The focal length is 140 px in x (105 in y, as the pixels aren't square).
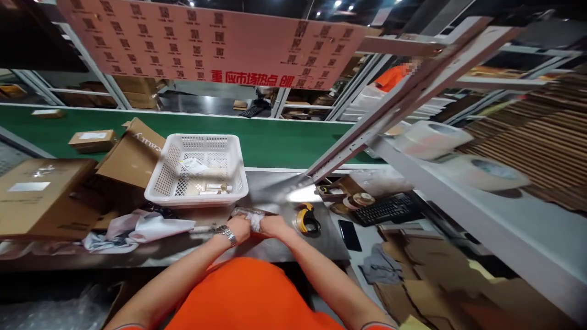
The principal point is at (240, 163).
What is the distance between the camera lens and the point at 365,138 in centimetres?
58.4

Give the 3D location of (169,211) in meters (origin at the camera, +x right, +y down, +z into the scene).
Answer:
(-0.267, 0.242, 0.546)

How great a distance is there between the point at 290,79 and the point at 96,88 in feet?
6.202

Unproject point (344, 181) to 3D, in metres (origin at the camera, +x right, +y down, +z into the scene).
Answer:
(0.635, 0.142, 0.878)

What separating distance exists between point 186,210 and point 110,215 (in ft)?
1.213

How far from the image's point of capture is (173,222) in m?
0.519

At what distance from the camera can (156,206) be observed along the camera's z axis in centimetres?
52.9

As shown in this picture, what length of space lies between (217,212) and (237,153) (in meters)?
0.564

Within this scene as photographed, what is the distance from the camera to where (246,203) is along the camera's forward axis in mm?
755

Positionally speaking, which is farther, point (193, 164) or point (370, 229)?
point (370, 229)

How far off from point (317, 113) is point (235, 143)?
1.465 metres

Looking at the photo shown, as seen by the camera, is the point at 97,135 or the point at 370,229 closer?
the point at 370,229

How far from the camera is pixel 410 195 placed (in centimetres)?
102.1

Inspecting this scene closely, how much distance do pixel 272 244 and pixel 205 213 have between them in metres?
0.442

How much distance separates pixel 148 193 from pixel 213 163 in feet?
1.069

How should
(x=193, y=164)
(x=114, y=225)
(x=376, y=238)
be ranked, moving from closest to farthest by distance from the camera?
(x=114, y=225) < (x=193, y=164) < (x=376, y=238)

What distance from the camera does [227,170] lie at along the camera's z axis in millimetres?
669

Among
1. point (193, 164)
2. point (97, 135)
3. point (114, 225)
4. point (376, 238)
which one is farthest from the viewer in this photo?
point (97, 135)

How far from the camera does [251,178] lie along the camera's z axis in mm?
858

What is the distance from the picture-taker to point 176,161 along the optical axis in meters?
0.654

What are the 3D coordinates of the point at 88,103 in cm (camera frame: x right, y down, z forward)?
(-155.1, -81.0, 146.9)

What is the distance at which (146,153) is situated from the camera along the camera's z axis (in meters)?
0.511
